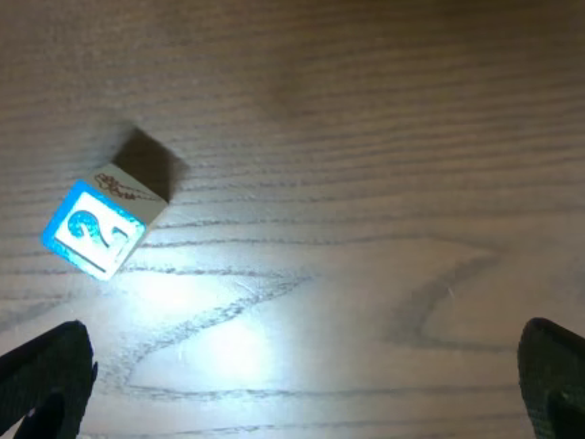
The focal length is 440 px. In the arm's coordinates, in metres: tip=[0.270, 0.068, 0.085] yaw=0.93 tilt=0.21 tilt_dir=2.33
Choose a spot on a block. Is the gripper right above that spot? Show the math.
Block: at (103, 221)
Going straight down, the gripper lands at: (292, 226)
Error right in the image ≈ -0.067 m
Error up in the image ≈ 0.011 m
Image right, in the arm's axes = (cos(yaw), sin(yaw)) = (cos(0.93), sin(0.93)) = (0.598, 0.802)
Image up, in the arm's axes = (-sin(yaw), cos(yaw)) = (-0.802, 0.598)
Move = error right * image right + error up * image up = -0.067 * (0.598, 0.802) + 0.011 * (-0.802, 0.598) = (-0.049, -0.047) m
New position = tip + move = (0.270, 0.068) + (-0.049, -0.047) = (0.221, 0.021) m
Distance to move = sqrt((-0.049)^2 + (-0.047)^2) = 0.068 m
Lined up (within 0.02 m)? 0.068 >= 0.02, so no
